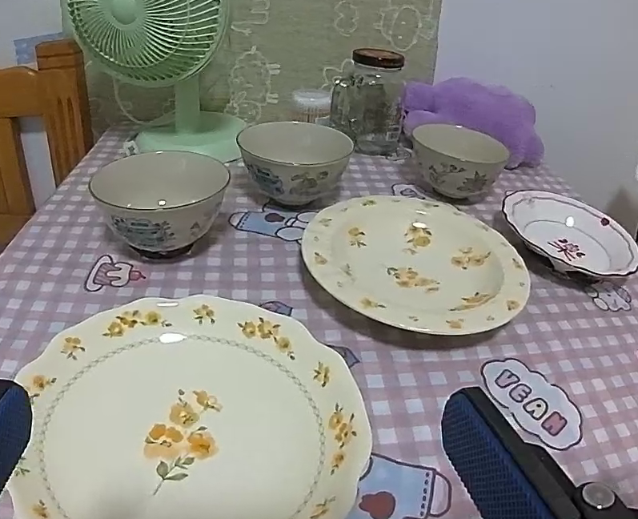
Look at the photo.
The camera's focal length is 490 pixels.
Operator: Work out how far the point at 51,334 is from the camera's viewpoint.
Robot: 33.9 centimetres
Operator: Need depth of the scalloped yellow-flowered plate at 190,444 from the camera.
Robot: 27.6 centimetres
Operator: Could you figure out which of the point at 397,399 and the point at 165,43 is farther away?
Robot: the point at 165,43
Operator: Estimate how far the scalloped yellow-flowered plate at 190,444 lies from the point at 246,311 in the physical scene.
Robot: 10.4 centimetres
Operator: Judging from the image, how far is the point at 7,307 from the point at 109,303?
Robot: 9.2 centimetres
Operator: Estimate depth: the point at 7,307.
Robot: 35.4 centimetres
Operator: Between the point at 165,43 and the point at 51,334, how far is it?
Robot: 33.3 centimetres
